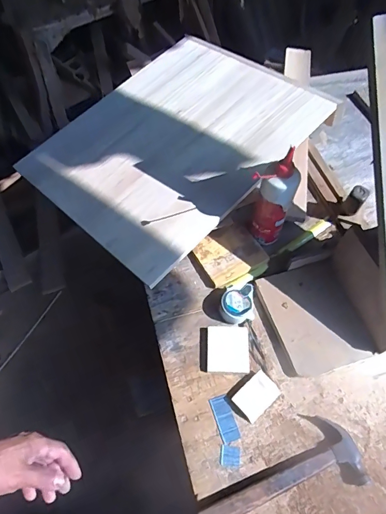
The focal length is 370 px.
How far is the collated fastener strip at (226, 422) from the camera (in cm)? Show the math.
Edge pixels: (217, 396), (232, 442)
True span ≈ 7.9 cm
Span in pixels = √((232 - 217)² + (442 - 396)²) = 48 px
Distance = focal length · true span / span in pixels = 370 · 7.9 / 48 = 60.9 cm
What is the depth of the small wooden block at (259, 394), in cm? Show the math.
Edge pixels: (240, 411), (272, 380)
True span ≈ 7.4 cm
Span in pixels = √((272 - 240)² + (411 - 380)²) = 45 px
Distance = focal length · true span / span in pixels = 370 · 7.4 / 45 = 60.8 cm
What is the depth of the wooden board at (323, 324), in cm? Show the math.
Edge pixels: (292, 270), (339, 367)
True span ≈ 20.0 cm
Span in pixels = √((339 - 292)² + (367 - 270)²) = 108 px
Distance = focal length · true span / span in pixels = 370 · 20.0 / 108 = 68.5 cm
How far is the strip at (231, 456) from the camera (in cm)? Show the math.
Edge pixels: (230, 445), (230, 468)
True span ≈ 3.5 cm
Span in pixels = 468 - 445 = 23 px
Distance = focal length · true span / span in pixels = 370 · 3.5 / 23 = 56.3 cm
